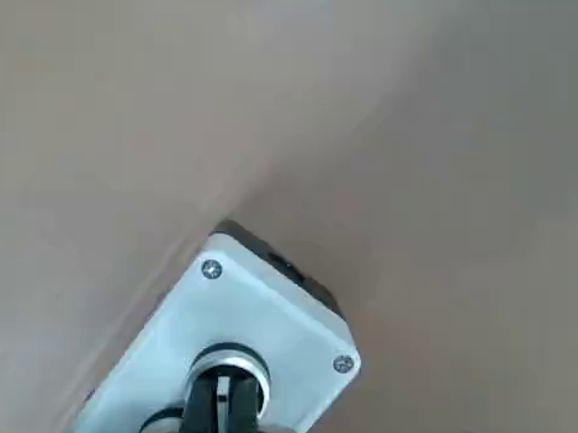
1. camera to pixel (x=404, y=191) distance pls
222 mm
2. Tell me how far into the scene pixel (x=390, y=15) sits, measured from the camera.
210 mm
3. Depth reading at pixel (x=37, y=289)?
221 mm
